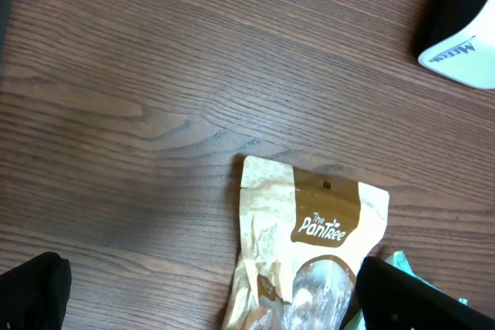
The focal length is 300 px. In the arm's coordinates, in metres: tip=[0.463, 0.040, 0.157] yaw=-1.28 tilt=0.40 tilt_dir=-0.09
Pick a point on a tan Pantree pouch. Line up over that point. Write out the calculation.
Tan Pantree pouch: at (314, 214)
Where the gripper would land: (179, 188)
Gap right in the picture ≈ 0.105 m
Gap up in the picture ≈ -0.017 m
Picture right, in the arm's axes = (cos(yaw), sin(yaw)) = (cos(-1.28), sin(-1.28)) = (0.287, -0.958)
Picture up, in the arm's axes = (-sin(yaw), cos(yaw)) = (0.958, 0.287)
Move = gap right × picture right + gap up × picture up = 0.105 × (0.287, -0.958) + (-0.017) × (0.958, 0.287) = (0.014, -0.105) m
New position = tip + move = (0.463, 0.040) + (0.014, -0.105) = (0.477, -0.065) m
Length of the move = √(0.014² + (-0.105)²) = 0.106 m
Lined up already (within 0.02 m)? 0.106 ≥ 0.02, so no
